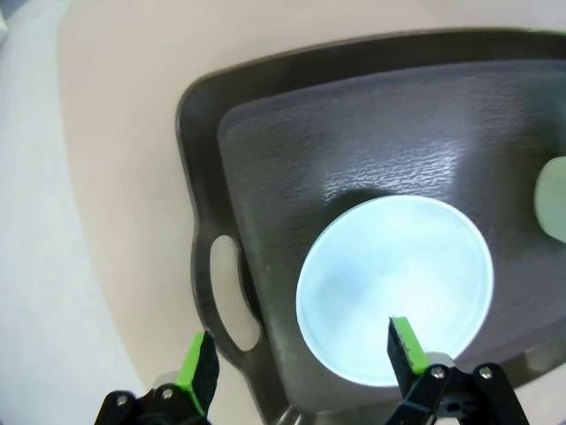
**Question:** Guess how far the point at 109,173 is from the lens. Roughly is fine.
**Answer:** ~8 inches

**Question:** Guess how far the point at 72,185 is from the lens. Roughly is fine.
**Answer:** ~8 inches

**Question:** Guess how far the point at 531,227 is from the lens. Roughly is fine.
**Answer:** ~8 inches

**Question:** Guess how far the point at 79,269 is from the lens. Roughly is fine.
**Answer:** ~9 inches

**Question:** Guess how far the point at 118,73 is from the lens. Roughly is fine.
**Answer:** ~8 inches

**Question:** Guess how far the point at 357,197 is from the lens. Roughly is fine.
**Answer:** ~8 inches

